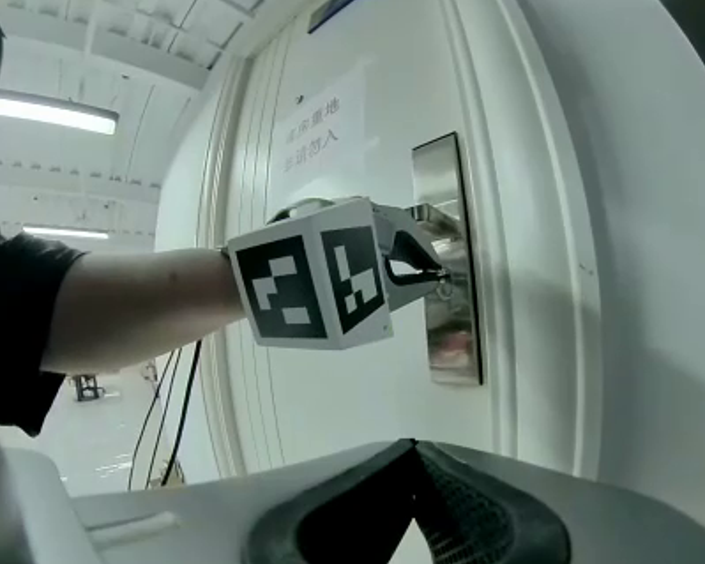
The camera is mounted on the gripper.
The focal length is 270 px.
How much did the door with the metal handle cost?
The cost of the door cannot be determined from the photo.

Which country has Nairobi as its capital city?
Nairobi is the capital city of Kenya.

what is distance of the lock plate at (x=451, y=352) to the camera
Report lengths in centimetres.
30.3

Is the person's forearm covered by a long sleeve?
No, the forearm is bare.

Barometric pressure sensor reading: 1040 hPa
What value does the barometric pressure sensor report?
1040 hPa

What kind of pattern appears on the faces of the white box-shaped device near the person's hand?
The faces bear black square markers with blocky white shapes inside them.

